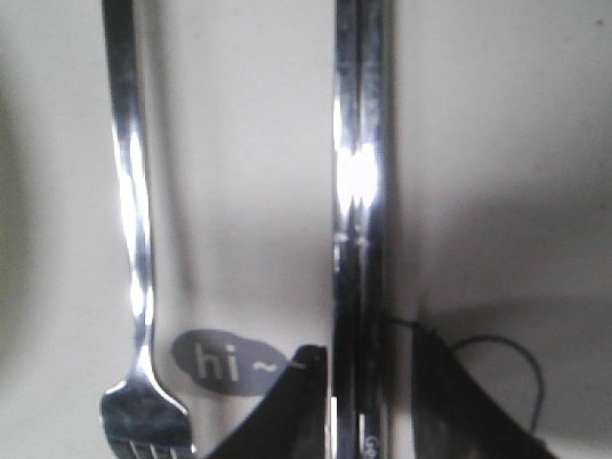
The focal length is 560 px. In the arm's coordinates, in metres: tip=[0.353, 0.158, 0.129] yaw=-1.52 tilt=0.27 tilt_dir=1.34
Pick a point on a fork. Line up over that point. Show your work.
Fork: at (149, 429)
Going straight down, the gripper lands at: (387, 361)
Offset right in the picture ≈ -0.057 m
Offset up in the picture ≈ -0.018 m
Picture right, in the arm's axes = (cos(yaw), sin(yaw)) = (cos(-1.52), sin(-1.52)) = (0.051, -0.999)
Picture up, in the arm's axes = (-sin(yaw), cos(yaw)) = (0.999, 0.051)
Move = offset right × picture right + offset up × picture up = -0.057 × (0.051, -0.999) + (-0.018) × (0.999, 0.051) = (-0.021, 0.056) m
Target = tip + move = (0.353, 0.158) + (-0.021, 0.056) = (0.332, 0.214) m
Length of the move = √((-0.021)² + 0.056²) = 0.060 m
Lined up already (within 0.02 m)? 0.060 ≥ 0.02, so no
